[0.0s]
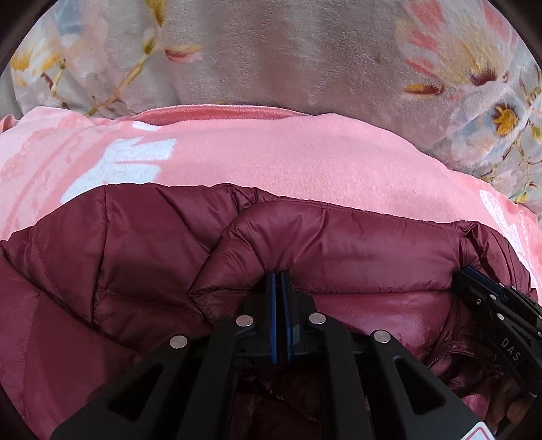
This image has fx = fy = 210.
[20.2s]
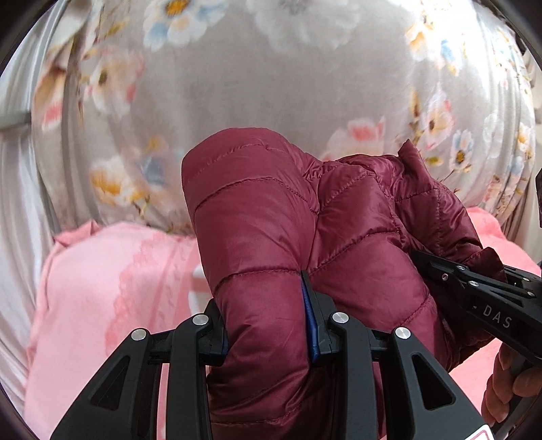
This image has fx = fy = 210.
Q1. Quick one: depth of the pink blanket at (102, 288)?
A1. 27 centimeters

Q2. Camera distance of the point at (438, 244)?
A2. 13 centimeters

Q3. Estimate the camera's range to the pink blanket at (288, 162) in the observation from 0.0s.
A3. 16 centimeters

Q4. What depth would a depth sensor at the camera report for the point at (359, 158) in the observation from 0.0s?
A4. 17 centimeters

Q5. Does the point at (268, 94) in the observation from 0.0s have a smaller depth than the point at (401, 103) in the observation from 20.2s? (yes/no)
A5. Yes

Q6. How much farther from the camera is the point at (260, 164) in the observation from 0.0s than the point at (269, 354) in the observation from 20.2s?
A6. 9 centimeters

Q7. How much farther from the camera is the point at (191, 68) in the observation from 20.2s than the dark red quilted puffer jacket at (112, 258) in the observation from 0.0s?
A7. 19 centimeters

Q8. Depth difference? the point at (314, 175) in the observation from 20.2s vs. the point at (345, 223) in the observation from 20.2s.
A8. 4 centimeters

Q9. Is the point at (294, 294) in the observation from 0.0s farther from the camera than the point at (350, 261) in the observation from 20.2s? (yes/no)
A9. No

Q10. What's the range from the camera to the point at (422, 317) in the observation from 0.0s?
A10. 9 centimeters

